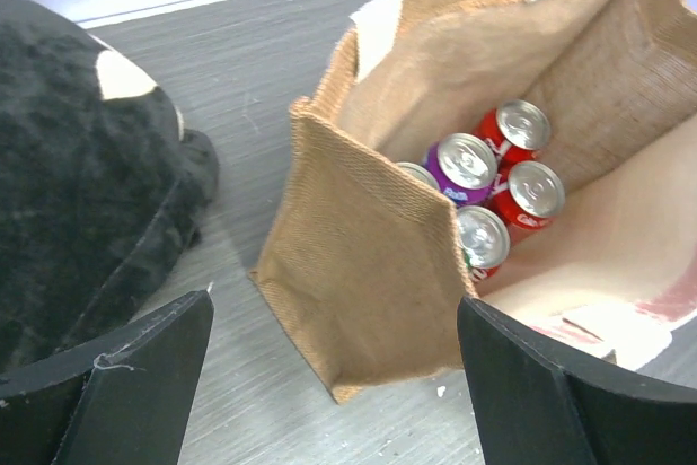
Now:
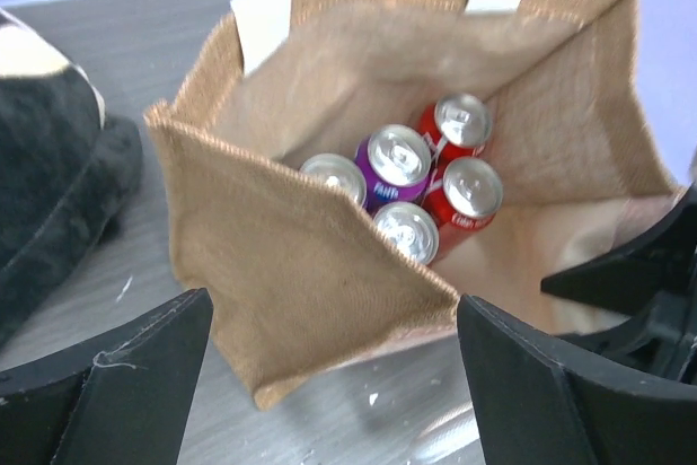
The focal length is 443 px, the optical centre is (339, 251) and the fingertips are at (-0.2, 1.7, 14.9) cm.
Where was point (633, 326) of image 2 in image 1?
out of view
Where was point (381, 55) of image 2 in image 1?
[452, 62]
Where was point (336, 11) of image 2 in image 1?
[425, 25]
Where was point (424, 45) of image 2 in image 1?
[489, 43]
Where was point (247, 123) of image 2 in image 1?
[348, 125]
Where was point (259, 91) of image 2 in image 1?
[362, 97]
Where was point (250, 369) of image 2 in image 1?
[328, 366]
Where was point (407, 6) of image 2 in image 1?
[482, 9]
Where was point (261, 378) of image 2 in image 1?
[338, 374]
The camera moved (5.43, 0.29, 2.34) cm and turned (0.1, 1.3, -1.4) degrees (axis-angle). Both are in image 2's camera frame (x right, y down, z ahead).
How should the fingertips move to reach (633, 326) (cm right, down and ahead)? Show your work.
Same point in image 1: out of view, so can't triangulate
Depth: about 19.7 cm
Right of the camera: about 13.3 cm
Down from the camera: about 3.4 cm
Offset = (right, down, depth) - fingertips = (13.3, 3.4, 19.7) - (-0.2, 1.7, 14.9) = (13.5, 1.7, 4.8) cm
Would closing now pinch that exact spot? no
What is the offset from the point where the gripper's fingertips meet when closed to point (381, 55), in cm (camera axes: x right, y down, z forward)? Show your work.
Same point in image 1: (452, 62)
Lens distortion: small
Corrected for the turn = (452, 62) rotated by (-0.1, -1.3, 1.4) degrees = (446, 67)
Shift in x = 446 - 381 = 65 px
Pixels from centre = 446 - 339 = 107 px
Depth = (focal length * move right - pixels from centre * move ahead) / shift = (443 * 5.43 - 107 * 2.34) / 65 = (2405.49 - 250.38) / 65 = 2155.11 / 65 = 33.2 cm
Right of the camera = (x - centre x) * depth / focal length = (381 - 339) * 33.2 / 443 = 3.1 cm
Down from the camera = (y - centre y) * depth / focal length = (55 - 251) * 33.2 / 443 = -14.7 cm
Offset = (right, down, depth) - fingertips = (3.1, -14.7, 33.2) - (-0.2, 1.7, 14.9) = (3.3, -16.4, 18.3) cm
Would closing now pinch that exact spot? no
